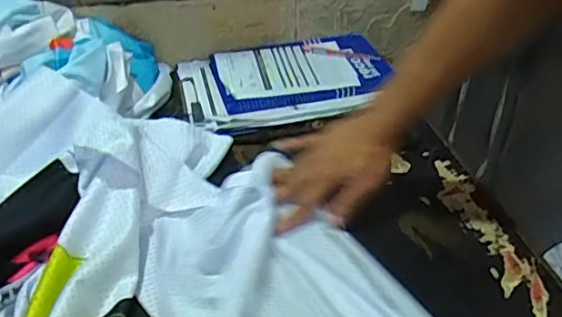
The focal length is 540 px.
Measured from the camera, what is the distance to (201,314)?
0.534 metres

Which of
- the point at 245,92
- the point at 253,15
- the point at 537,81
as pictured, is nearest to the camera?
the point at 245,92

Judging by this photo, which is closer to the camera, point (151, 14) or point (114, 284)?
point (114, 284)

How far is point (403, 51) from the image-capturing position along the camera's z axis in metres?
1.051

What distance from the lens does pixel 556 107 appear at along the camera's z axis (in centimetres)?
113.0

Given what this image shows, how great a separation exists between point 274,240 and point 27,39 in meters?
0.455

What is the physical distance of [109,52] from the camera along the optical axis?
777 millimetres

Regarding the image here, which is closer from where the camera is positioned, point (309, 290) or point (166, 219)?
point (309, 290)

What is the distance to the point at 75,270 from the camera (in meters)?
0.545

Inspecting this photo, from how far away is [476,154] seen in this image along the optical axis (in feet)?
3.750

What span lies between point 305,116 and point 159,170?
0.826 feet

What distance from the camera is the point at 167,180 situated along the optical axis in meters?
0.674

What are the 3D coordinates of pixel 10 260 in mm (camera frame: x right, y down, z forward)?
(-272, 103, 548)

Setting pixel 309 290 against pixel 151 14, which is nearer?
pixel 309 290

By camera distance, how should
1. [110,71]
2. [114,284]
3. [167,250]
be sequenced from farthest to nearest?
[110,71] > [167,250] > [114,284]

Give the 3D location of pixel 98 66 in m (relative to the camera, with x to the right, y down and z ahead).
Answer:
(-0.248, -0.125, 0.742)

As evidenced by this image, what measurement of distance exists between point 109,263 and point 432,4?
756 millimetres

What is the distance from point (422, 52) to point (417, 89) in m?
0.043

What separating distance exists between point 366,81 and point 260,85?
0.562 ft

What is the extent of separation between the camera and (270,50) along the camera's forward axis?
958 millimetres

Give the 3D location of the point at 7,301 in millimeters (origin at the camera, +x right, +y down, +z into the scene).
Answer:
(-264, 138, 526)

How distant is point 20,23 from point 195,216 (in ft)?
1.249

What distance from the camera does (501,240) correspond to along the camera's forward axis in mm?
619
